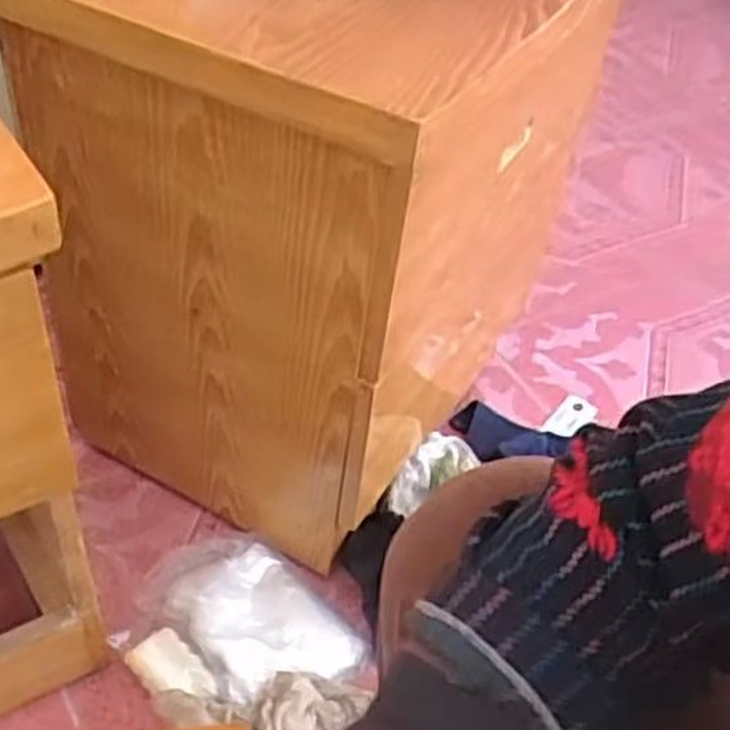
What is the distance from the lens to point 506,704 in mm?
319

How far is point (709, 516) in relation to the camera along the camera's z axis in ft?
1.02

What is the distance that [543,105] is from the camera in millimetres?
711

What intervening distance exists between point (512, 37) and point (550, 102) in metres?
0.15

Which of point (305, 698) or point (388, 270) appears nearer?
point (388, 270)

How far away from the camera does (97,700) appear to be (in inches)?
30.09

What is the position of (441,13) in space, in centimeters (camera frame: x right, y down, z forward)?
(4.4, -21.1, 59.8)

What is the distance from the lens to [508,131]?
67.9 centimetres

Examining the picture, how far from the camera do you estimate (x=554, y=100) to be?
0.73 m

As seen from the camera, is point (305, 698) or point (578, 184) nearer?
point (305, 698)

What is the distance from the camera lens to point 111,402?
871 mm

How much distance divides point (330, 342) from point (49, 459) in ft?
0.72

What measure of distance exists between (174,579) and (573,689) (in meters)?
0.56

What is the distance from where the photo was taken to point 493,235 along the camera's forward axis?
2.665 feet

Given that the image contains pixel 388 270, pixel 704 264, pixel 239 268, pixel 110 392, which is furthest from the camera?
pixel 704 264

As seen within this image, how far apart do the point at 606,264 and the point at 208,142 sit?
757 mm

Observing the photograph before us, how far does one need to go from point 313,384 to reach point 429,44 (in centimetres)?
26.1

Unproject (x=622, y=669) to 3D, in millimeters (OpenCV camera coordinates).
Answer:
(90, 108, 334)

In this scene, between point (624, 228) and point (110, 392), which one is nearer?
point (110, 392)

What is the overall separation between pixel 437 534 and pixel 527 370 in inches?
26.50

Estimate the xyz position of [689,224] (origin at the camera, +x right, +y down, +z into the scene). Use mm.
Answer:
(437, -187, 1359)

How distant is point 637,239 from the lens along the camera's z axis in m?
1.31

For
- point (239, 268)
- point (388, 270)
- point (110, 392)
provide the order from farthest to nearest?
point (110, 392)
point (239, 268)
point (388, 270)
